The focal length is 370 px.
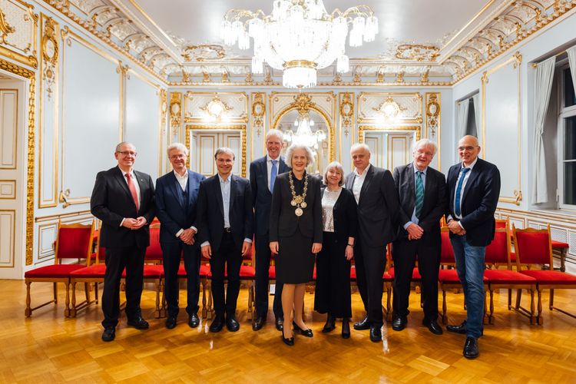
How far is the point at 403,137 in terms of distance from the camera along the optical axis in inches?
351

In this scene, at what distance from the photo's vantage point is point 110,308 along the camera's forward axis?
2.92m

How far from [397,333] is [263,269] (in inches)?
48.8

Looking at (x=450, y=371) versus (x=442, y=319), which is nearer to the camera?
(x=450, y=371)

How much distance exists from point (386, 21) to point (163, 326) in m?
5.64

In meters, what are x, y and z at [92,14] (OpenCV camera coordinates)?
(-2.96, -2.69, 5.55)

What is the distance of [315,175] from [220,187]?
79 centimetres

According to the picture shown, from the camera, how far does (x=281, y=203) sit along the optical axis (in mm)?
2752

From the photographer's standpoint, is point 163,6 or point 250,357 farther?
point 163,6

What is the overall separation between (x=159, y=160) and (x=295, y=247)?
642 cm

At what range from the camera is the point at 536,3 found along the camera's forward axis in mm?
5148

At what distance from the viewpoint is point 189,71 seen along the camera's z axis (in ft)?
27.9

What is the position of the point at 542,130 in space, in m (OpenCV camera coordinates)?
(3.77, -0.90, 5.44)

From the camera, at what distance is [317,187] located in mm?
2789

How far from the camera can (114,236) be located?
2.89m

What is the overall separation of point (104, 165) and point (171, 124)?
9.17 feet

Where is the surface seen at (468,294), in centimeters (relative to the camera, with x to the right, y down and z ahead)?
(139, 79, 284)

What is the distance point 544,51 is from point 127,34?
6661 mm

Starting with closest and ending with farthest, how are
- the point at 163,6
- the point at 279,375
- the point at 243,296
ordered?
the point at 279,375, the point at 243,296, the point at 163,6

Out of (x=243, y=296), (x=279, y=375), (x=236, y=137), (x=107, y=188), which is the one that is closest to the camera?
(x=279, y=375)

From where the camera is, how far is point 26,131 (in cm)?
452

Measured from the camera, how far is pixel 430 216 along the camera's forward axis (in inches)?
118
